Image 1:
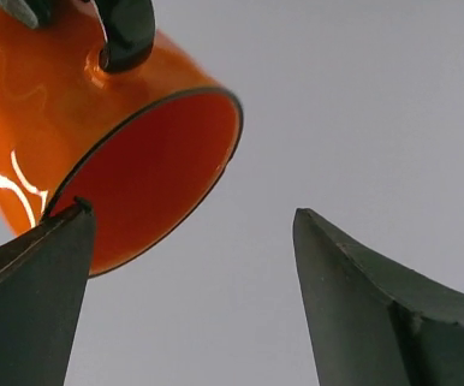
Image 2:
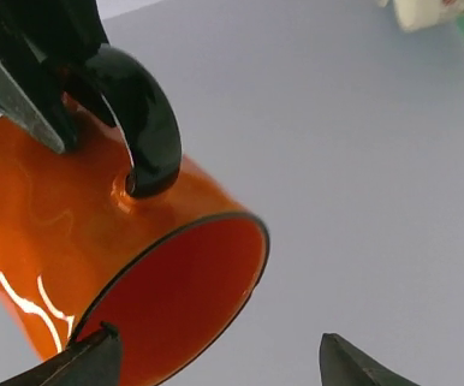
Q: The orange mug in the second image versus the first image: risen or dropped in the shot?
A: Dropped
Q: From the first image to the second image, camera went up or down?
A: Up
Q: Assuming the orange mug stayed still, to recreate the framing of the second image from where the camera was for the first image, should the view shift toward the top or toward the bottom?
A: Toward the top
